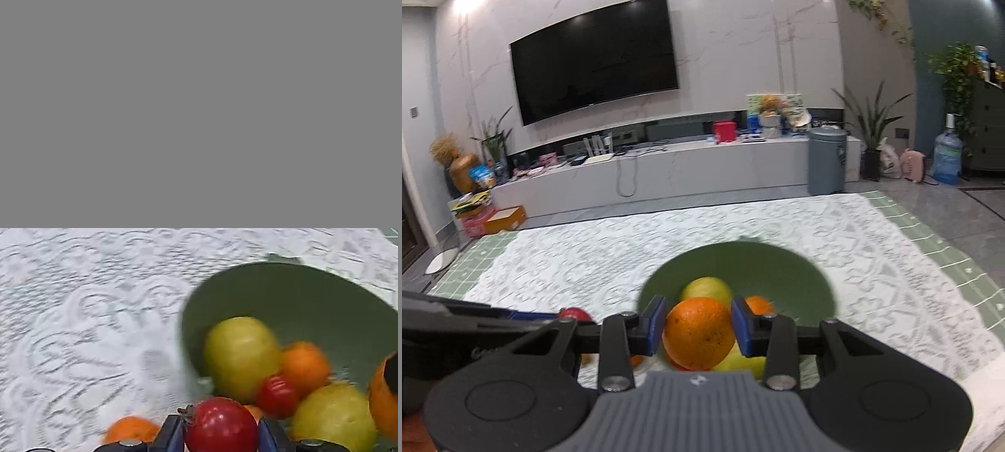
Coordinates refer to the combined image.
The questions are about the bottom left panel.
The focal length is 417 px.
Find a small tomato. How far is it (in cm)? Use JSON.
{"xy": [277, 397], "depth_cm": 27.7}
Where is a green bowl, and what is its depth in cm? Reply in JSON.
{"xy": [312, 295], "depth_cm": 35.6}
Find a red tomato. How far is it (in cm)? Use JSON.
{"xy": [222, 435], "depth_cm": 14.1}
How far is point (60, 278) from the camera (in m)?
0.405
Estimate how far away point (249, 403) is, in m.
0.304
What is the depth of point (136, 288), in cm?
41.5
